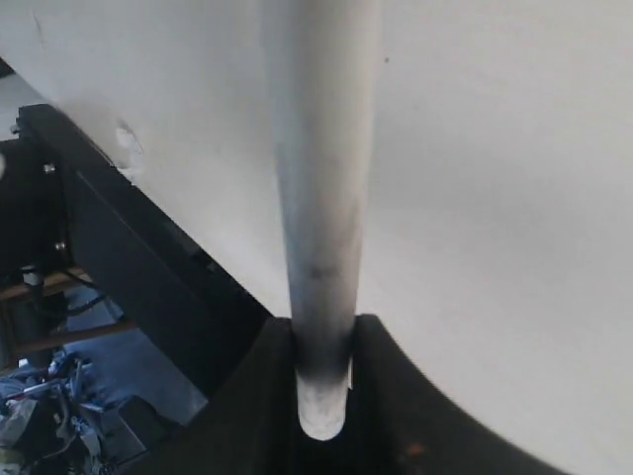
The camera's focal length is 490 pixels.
Prompt: Which one is farther, camera-wise: the surface at [213, 155] or the surface at [66, 431]?
Response: The surface at [66, 431]

Prompt: Which one is farther, camera-wise: the surface at [226, 178] or the surface at [584, 249]?
Response: The surface at [226, 178]

Prompt: Which one is farther, camera-wise: the surface at [70, 411] or the surface at [82, 143]?
Response: The surface at [70, 411]

Prompt: Would the surface at [266, 201] be more than 50 centimeters from the camera in this shot?
Response: No

Prompt: What's the 3D distance the surface at [213, 155] to the surface at [266, 201]?
Response: 4.5 centimeters

